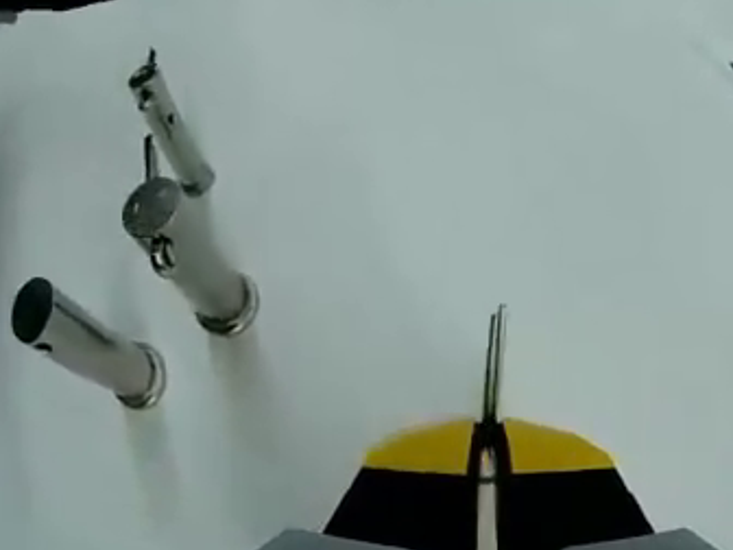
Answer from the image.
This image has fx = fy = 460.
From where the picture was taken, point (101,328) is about 0.130 m away.
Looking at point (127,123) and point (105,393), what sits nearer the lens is point (105,393).
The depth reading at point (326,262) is 0.178 m.
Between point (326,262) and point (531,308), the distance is 0.079 m.
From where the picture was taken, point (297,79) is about 0.227 m away.
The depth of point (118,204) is 0.202 m.
